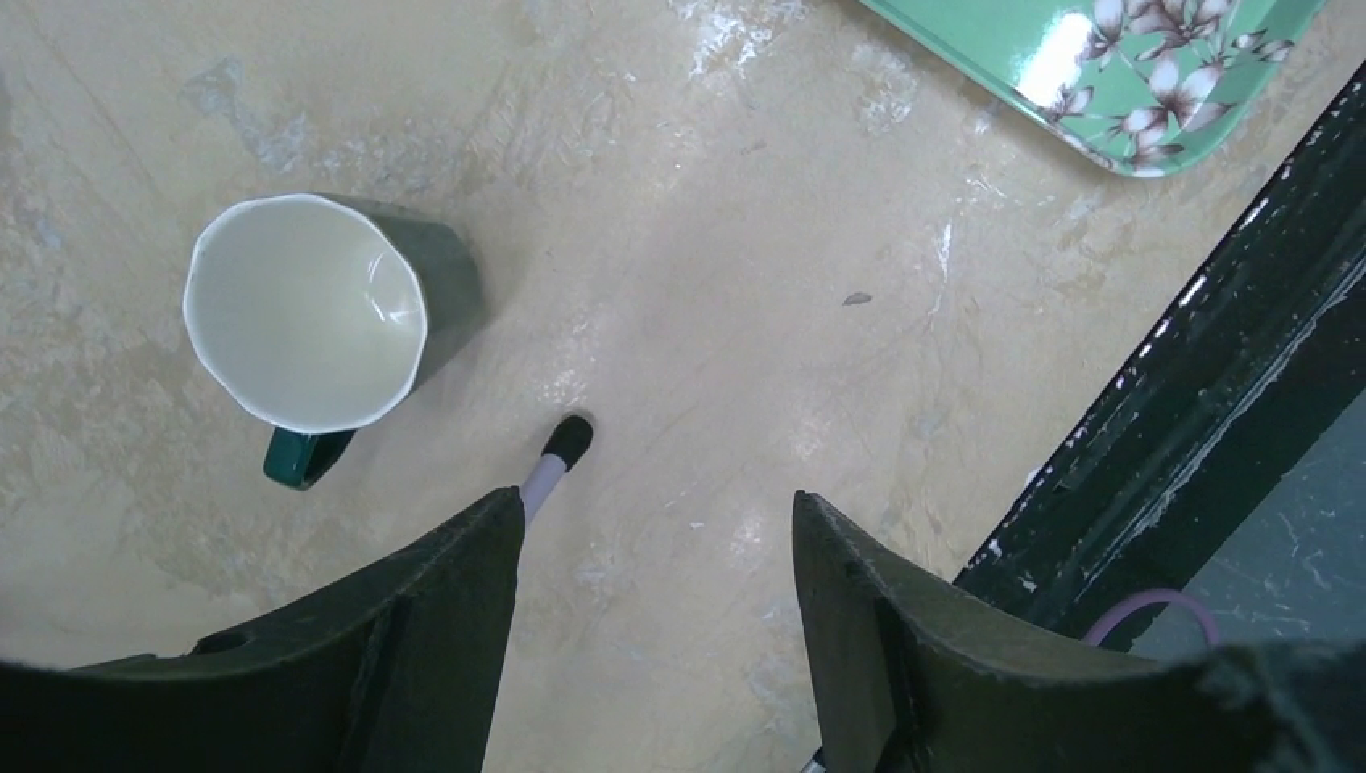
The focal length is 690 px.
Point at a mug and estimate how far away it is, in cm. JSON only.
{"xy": [297, 282], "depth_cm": 24.5}
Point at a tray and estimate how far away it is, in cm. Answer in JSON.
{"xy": [1136, 76], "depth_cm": 32.5}
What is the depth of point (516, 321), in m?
0.35
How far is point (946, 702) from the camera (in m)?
0.06
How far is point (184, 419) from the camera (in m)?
0.36
